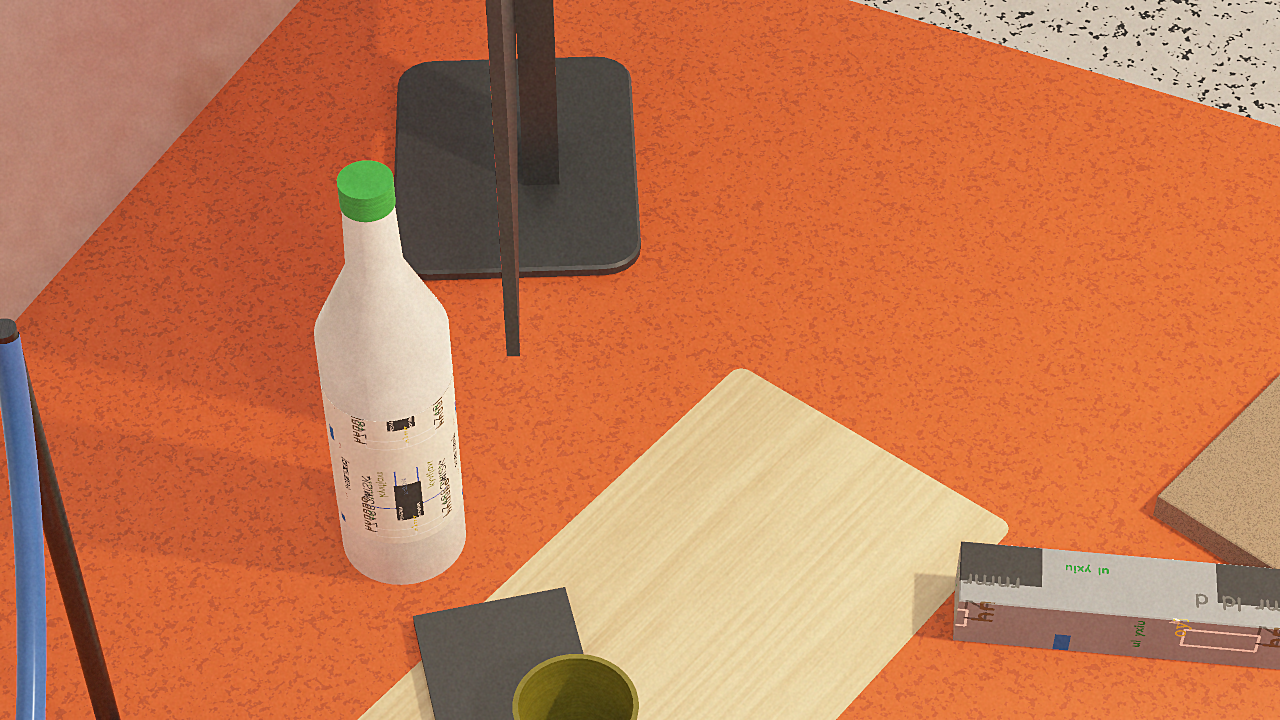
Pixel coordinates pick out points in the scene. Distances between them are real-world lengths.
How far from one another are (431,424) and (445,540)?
0.108 m

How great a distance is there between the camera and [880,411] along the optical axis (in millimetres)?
1629

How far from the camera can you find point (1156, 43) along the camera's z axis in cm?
286.2

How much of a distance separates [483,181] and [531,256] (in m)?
0.082

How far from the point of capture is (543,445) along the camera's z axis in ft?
5.281

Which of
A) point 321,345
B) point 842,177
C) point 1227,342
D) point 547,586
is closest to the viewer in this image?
point 321,345

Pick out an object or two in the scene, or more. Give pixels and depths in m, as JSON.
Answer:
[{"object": "monitor", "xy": [554, 159], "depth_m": 1.742}]

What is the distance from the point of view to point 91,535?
5.119 feet

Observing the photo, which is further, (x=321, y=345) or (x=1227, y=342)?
(x=1227, y=342)

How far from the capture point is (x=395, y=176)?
1.767 meters

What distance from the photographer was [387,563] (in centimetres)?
152.0

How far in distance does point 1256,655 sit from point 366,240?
576 mm

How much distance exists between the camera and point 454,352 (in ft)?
5.462

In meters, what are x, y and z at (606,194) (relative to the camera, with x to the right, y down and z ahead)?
(-0.023, -0.115, 1.753)

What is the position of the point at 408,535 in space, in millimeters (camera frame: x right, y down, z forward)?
(-138, 104, 1500)

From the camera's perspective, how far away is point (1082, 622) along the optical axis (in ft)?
4.847

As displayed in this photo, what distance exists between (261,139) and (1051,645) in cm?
68.4
